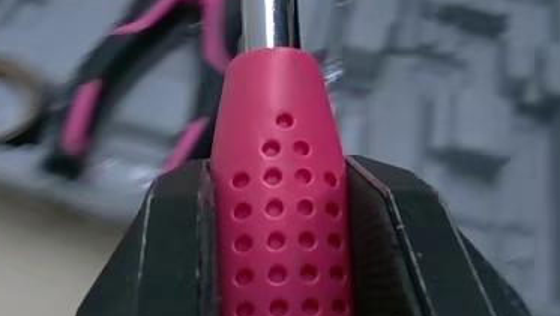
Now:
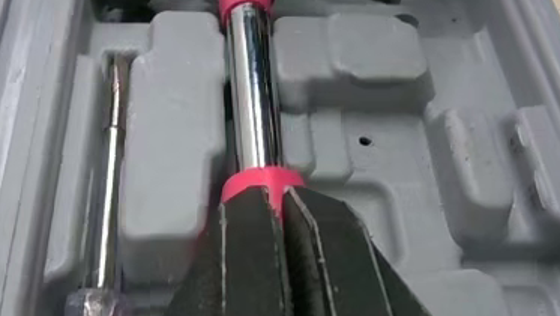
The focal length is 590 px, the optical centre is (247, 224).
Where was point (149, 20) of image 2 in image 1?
out of view
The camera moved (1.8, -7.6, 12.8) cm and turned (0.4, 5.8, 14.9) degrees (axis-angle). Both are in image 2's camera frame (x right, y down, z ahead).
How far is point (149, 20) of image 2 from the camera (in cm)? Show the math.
In image 1: out of view, so can't triangulate
Depth by eye ≈ 14.7 cm
